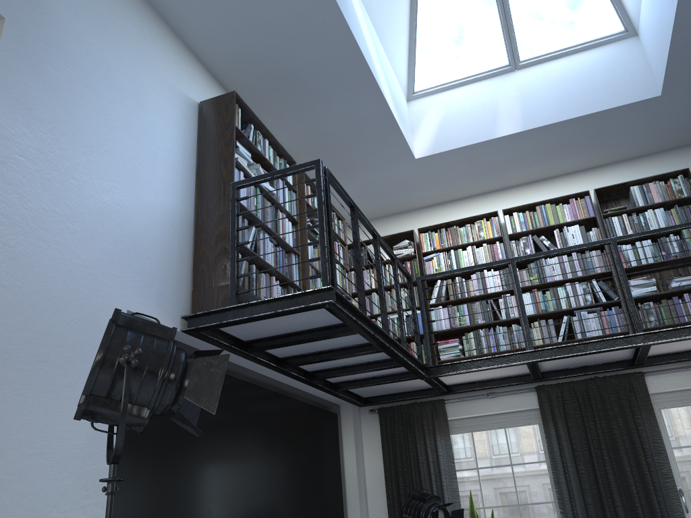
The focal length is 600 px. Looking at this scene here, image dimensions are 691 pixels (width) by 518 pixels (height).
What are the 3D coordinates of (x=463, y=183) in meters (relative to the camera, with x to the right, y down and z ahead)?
(1.26, -0.55, 6.37)

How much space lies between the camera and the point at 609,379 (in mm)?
5373

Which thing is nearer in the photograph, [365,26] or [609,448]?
[365,26]

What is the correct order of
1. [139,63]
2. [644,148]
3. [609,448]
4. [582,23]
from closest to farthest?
[139,63] < [609,448] < [582,23] < [644,148]

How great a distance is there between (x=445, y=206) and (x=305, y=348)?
10.00 ft

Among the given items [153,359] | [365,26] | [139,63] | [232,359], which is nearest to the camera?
[153,359]

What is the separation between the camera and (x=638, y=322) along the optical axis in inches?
185

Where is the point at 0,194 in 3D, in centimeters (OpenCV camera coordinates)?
(-142, -17, 247)

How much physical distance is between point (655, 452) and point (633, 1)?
3877mm

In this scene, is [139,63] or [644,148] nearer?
[139,63]

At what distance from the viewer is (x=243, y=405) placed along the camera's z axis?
4.19m

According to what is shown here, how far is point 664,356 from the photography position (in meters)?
5.33

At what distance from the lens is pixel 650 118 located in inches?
218

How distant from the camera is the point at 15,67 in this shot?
2.70m

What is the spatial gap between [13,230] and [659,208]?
547cm

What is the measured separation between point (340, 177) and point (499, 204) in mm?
1796

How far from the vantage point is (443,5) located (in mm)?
5571

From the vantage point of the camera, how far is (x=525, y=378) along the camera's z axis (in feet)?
18.6

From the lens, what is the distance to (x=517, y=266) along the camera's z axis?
19.8ft

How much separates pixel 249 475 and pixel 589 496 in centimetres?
295

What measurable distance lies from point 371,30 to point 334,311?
2784 millimetres

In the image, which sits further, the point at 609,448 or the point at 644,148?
the point at 644,148

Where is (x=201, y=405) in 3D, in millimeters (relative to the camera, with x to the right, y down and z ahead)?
(-479, 568, 1989)
